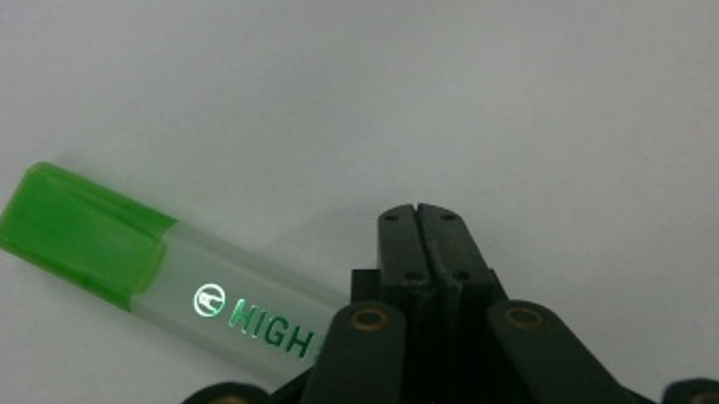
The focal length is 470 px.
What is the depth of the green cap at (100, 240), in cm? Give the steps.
Real size ≈ 4.0 cm
Opposite edges: (12, 197), (157, 268)
Size in the image = √((157 − 12)² + (268 − 197)²) = 161 px
Distance = focal length × real size / size in the image = 470 × 4.0 / 161 = 11.7 cm
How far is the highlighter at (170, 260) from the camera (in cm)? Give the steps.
Real size ≈ 2.5 cm
Opposite edges: (144, 318), (187, 227)
Size in the image = √((187 − 144)² + (318 − 227)²) = 101 px
Distance = focal length × real size / size in the image = 470 × 2.5 / 101 = 11.6 cm
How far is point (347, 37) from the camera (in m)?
0.135
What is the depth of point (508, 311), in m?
0.074
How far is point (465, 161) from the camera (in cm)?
12.8
